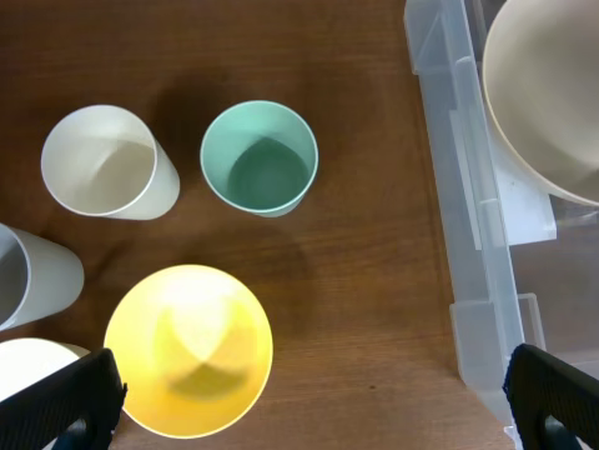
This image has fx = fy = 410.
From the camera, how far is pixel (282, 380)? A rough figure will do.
33cm

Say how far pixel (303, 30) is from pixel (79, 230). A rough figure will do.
27cm

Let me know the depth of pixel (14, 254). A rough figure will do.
33cm

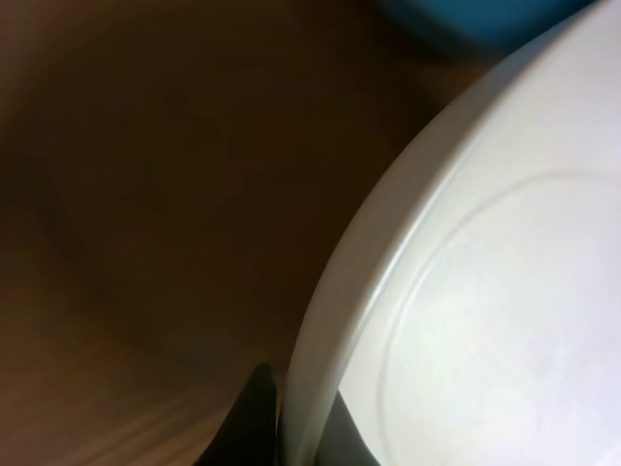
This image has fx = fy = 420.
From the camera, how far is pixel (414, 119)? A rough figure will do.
22cm

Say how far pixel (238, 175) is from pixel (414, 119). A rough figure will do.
9cm

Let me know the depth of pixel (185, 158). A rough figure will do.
20cm

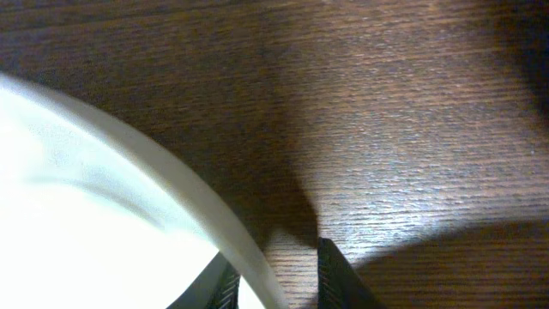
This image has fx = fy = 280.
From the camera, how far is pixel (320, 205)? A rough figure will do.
10cm

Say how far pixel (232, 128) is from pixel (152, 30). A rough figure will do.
4cm

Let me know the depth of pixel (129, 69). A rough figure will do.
9cm

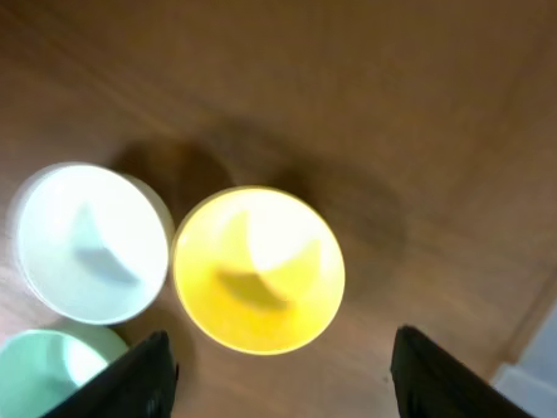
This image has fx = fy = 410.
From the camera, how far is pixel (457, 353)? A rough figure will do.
32cm

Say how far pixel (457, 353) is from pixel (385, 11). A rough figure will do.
26cm

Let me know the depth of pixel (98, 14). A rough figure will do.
32cm

